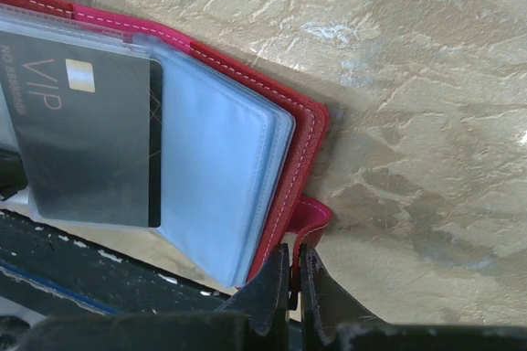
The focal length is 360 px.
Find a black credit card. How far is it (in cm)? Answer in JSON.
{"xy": [84, 103], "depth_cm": 12.9}
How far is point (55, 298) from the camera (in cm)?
27.4
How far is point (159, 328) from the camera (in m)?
0.033
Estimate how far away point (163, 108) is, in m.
0.135
